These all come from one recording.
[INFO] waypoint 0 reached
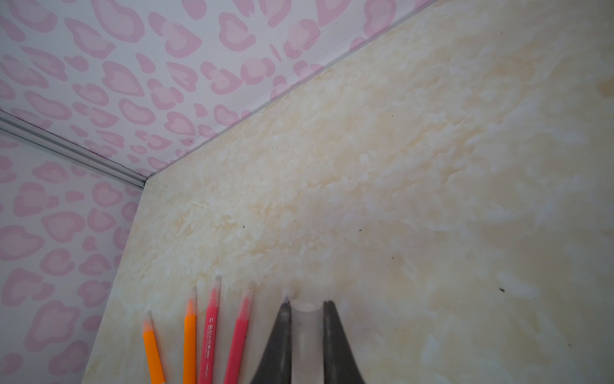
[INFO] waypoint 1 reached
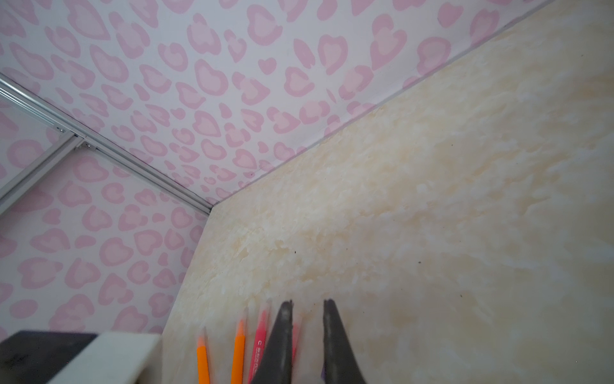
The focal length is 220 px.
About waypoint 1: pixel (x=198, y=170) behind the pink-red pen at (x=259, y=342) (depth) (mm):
372
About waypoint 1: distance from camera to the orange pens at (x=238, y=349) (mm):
331
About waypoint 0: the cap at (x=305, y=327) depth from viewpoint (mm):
89
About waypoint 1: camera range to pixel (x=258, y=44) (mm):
414
